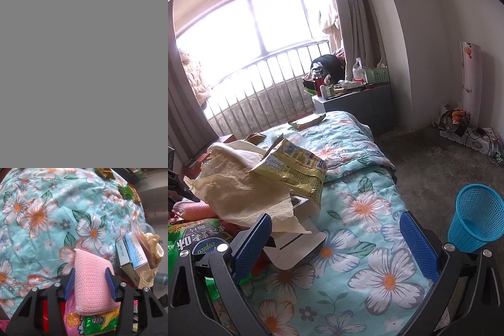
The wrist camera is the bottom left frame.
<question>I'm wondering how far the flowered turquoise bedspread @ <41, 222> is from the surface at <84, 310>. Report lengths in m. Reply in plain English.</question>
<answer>A string stretched from the surface at <84, 310> to the flowered turquoise bedspread @ <41, 222> would measure 0.138 m.</answer>
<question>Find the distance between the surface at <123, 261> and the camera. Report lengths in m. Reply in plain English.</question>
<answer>The z-distance from the camera to the surface at <123, 261> is 0.146 m.</answer>
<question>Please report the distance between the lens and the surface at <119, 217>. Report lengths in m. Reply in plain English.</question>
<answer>The camera is separated from the surface at <119, 217> by 0.193 m.</answer>
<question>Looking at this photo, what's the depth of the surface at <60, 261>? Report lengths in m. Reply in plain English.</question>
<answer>The surface at <60, 261> sits 0.129 m from the camera.</answer>
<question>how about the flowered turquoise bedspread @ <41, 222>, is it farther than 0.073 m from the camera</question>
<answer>yep</answer>
